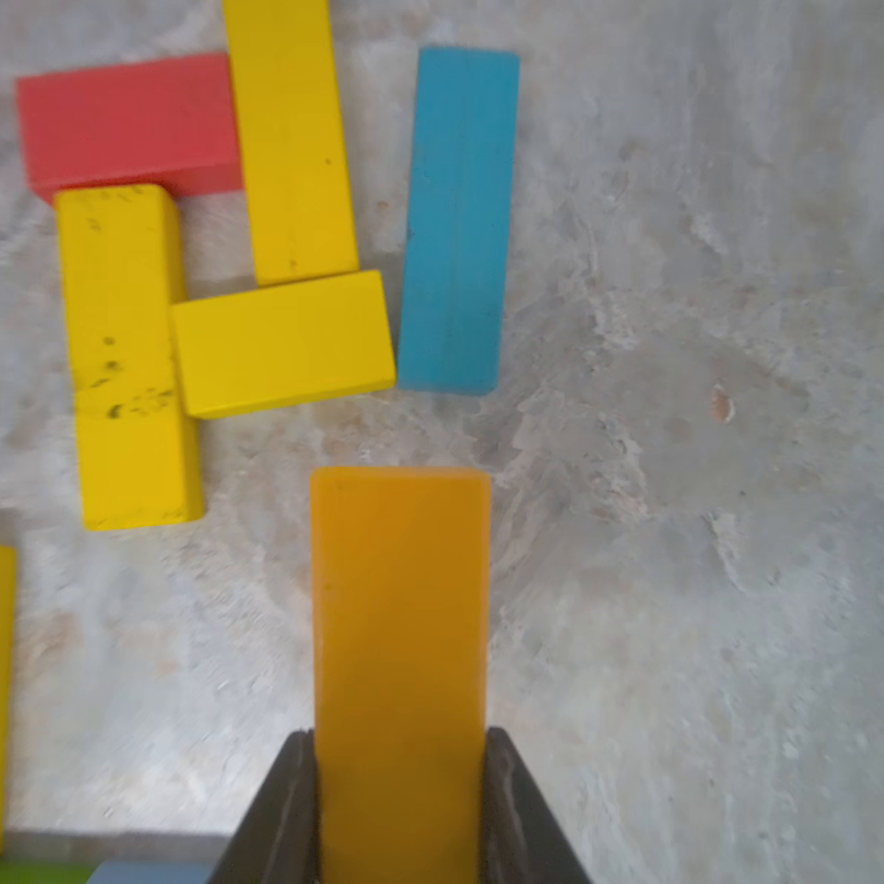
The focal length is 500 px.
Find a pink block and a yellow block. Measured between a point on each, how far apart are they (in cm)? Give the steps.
Pink block: at (127, 124), depth ≈ 14.5 cm
Yellow block: at (397, 523), depth ≈ 7.8 cm
Difference across the image ≈ 12.9 cm
Depth difference = 14.5 - 7.8 = 6.7 cm
Straight-line distance = √(difference across the image² + depth difference²) = √(12.9² + 6.7²) = 14.5 cm
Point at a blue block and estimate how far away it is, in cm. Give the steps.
Position in the image: (466, 102)
Edge pixels: (408, 217), (509, 224)
Size in pixels = √((509 - 408)² + (224 - 217)²) = 101 px
Actual size ≈ 3.0 cm
Distance = focal length × actual size / size in pixels = 500 × 3.0 / 101 = 14.9 cm
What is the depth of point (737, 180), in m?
0.163
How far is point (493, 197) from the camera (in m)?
0.148
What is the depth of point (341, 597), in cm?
7.9
